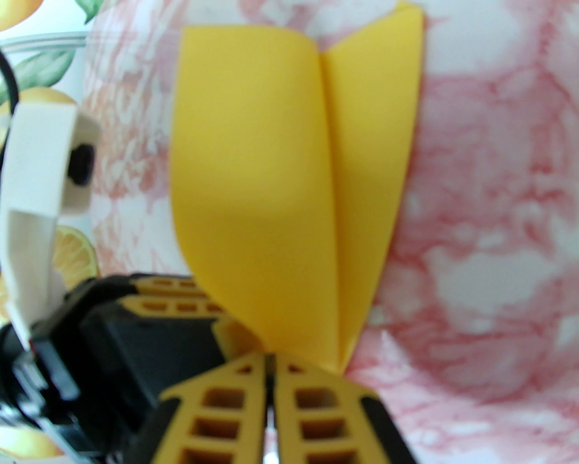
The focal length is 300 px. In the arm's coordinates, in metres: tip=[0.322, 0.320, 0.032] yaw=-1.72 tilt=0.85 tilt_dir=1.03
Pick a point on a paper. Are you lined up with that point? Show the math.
Paper: pixel (263, 180)
Spot straight below the gripper: (313, 350)
Gap right in the image ≈ -0.006 m
Gap up in the image ≈ 0.061 m
Image right, in the arm's axes = (cos(yaw), sin(yaw)) = (cos(-1.72), sin(-1.72)) = (-0.149, -0.989)
Image up, in the arm's axes = (-sin(yaw), cos(yaw)) = (0.989, -0.149)
Move = gap right × image right + gap up × image up = -0.006 × (-0.149, -0.989) + 0.061 × (0.989, -0.149) = (0.061, -0.003) m
Goal = tip + move = (0.322, 0.320) + (0.061, -0.003) = (0.383, 0.317) m
Length of the move = √(0.061² + (-0.003)²) = 0.061 m
Lined up (within 0.02 m)? 0.061 ≥ 0.02, so no
